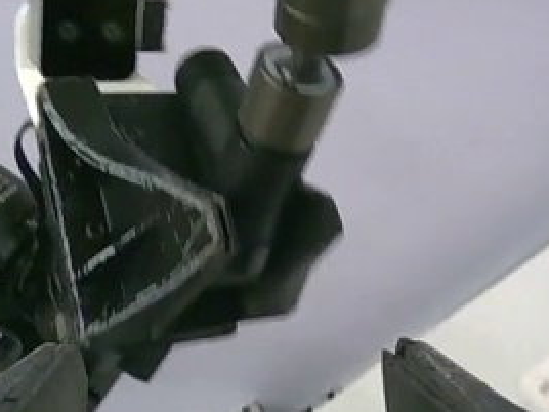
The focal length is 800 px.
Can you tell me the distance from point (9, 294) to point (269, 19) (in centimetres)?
48.7

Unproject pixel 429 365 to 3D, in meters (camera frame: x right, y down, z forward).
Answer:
(0.024, 0.025, 0.125)

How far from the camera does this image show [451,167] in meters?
0.855

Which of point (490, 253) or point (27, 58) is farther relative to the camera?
point (490, 253)

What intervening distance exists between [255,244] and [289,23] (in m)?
0.075

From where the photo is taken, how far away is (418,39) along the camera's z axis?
31.70 inches

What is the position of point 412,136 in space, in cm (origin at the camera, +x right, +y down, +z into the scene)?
(14.1, -7.0, 83.5)

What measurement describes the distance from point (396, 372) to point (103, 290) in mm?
144

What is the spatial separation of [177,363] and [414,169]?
0.332 m

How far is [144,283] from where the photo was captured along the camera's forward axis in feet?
0.825

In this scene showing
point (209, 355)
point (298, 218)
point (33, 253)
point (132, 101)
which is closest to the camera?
point (298, 218)

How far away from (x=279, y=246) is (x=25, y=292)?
154 mm

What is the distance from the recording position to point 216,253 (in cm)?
21.9

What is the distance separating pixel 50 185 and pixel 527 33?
2.176 ft

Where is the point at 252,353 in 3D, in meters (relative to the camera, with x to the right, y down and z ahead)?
(-0.024, 0.166, 0.886)

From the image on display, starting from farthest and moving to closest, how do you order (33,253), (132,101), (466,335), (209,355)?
(209,355), (466,335), (33,253), (132,101)

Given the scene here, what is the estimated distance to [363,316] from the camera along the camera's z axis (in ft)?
2.901

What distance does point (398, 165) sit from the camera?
840 mm

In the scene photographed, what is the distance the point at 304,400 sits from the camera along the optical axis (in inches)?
35.50

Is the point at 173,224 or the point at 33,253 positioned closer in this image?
the point at 173,224

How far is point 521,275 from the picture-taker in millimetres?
820

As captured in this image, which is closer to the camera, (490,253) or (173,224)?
(173,224)

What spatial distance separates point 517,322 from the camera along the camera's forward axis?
770 millimetres
